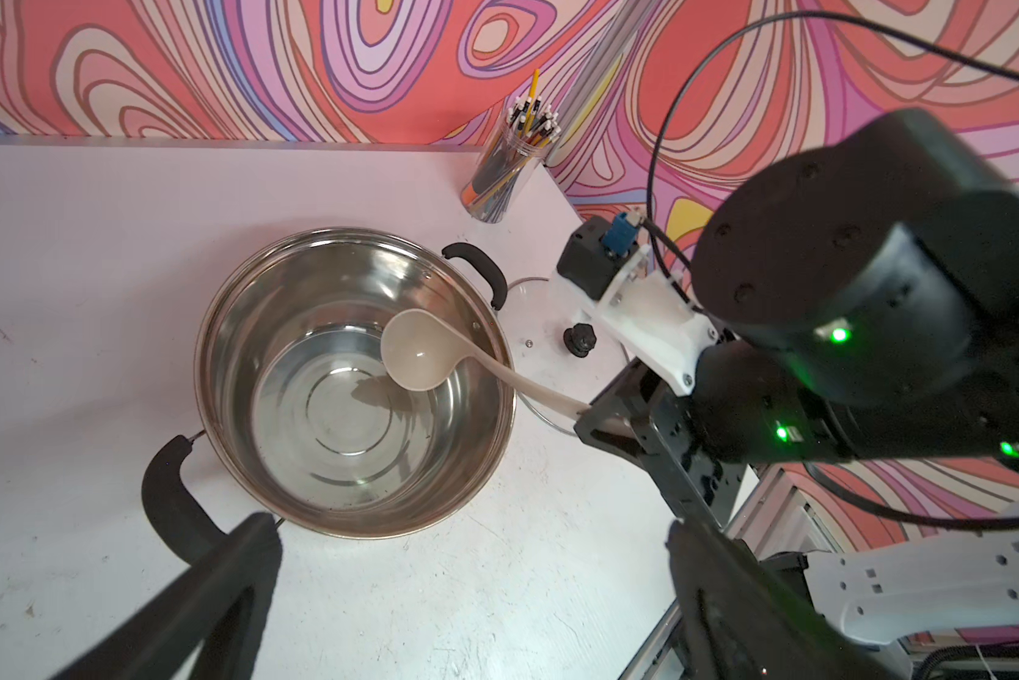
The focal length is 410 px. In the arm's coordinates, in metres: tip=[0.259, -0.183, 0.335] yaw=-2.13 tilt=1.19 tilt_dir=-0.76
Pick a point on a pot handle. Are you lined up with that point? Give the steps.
Pot handle: at (178, 518)
Where the gripper would land, going straight down: (299, 624)
Offset right in the image ≈ -0.089 m
Offset up in the image ≈ 0.039 m
Image right, in the arm's axes = (cos(yaw), sin(yaw)) = (cos(-2.13), sin(-2.13)) = (-0.531, -0.848)
Image up, in the arm's axes = (-sin(yaw), cos(yaw)) = (0.848, -0.531)
Move = offset right × image right + offset up × image up = -0.089 × (-0.531, -0.848) + 0.039 × (0.848, -0.531) = (0.080, 0.055) m
New position = tip + move = (0.259, -0.183) + (0.080, 0.055) = (0.339, -0.128) m
Distance to move = √(0.080² + 0.055²) = 0.097 m
Lined up (within 0.02 m)? 0.097 ≥ 0.02, so no
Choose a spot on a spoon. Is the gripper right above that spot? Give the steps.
Spoon: at (426, 347)
Where the gripper would land, going straight down: (299, 624)
Offset right in the image ≈ 0.069 m
Offset up in the image ≈ 0.229 m
Image right, in the arm's axes = (cos(yaw), sin(yaw)) = (cos(-2.13), sin(-2.13)) = (-0.531, -0.848)
Image up, in the arm's axes = (-sin(yaw), cos(yaw)) = (0.848, -0.531)
Move = offset right × image right + offset up × image up = 0.069 × (-0.531, -0.848) + 0.229 × (0.848, -0.531) = (0.158, -0.180) m
New position = tip + move = (0.259, -0.183) + (0.158, -0.180) = (0.417, -0.363) m
Distance to move = √(0.158² + (-0.180)²) = 0.240 m
Lined up (within 0.02 m)? 0.240 ≥ 0.02, so no
